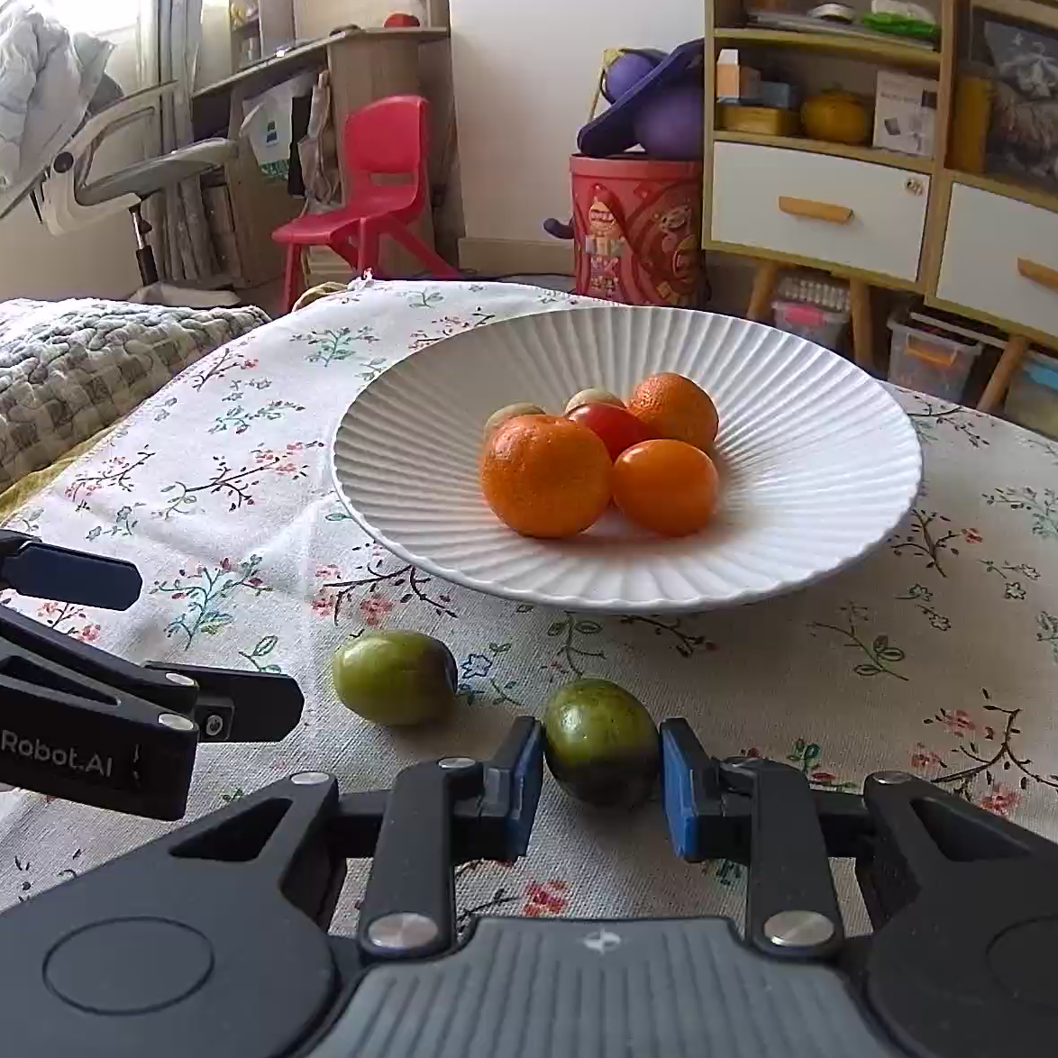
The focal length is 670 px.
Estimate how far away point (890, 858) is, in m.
0.072
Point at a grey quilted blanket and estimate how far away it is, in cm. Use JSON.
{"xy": [36, 403], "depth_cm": 30.2}
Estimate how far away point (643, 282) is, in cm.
114.6
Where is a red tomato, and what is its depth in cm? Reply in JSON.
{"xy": [627, 427], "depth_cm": 23.6}
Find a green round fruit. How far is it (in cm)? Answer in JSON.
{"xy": [396, 675], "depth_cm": 16.6}
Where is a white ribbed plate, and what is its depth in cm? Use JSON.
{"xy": [817, 451], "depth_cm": 23.8}
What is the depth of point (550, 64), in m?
1.164
